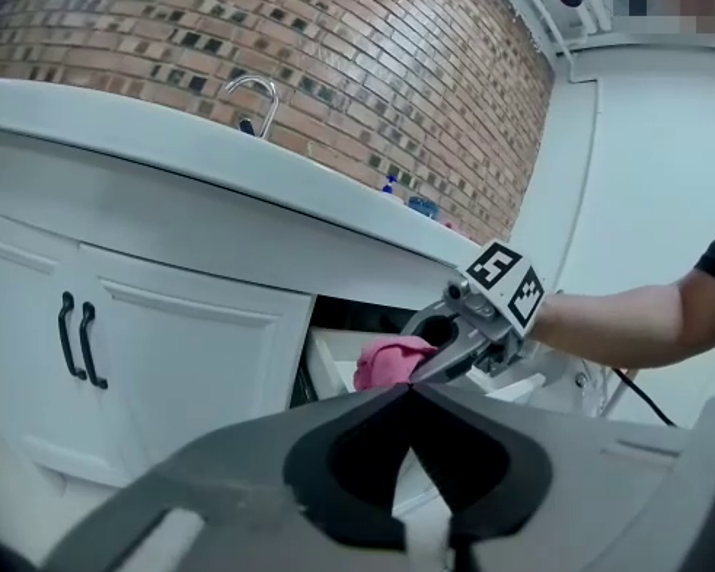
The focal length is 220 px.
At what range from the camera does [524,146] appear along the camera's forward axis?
904 millimetres

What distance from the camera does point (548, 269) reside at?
906 mm

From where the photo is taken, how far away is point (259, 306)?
0.891 ft

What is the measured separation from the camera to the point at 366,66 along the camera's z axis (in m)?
0.534

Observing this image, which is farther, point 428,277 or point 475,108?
point 475,108

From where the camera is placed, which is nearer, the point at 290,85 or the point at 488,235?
the point at 290,85

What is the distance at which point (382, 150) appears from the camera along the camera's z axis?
0.679 metres

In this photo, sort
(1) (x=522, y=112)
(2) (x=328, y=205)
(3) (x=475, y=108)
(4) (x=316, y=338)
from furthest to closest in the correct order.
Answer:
(1) (x=522, y=112)
(3) (x=475, y=108)
(4) (x=316, y=338)
(2) (x=328, y=205)

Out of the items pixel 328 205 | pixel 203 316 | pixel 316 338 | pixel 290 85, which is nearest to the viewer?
pixel 328 205

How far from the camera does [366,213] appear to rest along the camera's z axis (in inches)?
9.29

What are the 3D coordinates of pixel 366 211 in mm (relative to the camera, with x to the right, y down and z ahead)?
(8, -82, 235)

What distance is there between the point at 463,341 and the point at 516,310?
63mm

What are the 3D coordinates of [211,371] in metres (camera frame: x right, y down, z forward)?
(-0.202, 0.118, 0.277)

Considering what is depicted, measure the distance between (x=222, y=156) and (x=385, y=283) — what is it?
0.832 ft

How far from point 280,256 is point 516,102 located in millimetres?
1447

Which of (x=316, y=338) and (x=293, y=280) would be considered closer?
(x=293, y=280)

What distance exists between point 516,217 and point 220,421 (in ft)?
5.078

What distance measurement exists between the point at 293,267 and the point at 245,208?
8.7 centimetres

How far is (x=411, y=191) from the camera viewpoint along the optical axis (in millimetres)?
779

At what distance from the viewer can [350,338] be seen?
39.1 cm

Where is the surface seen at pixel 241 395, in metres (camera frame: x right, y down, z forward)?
(-0.174, 0.160, 0.300)

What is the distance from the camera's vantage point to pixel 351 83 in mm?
552

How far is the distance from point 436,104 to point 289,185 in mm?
853
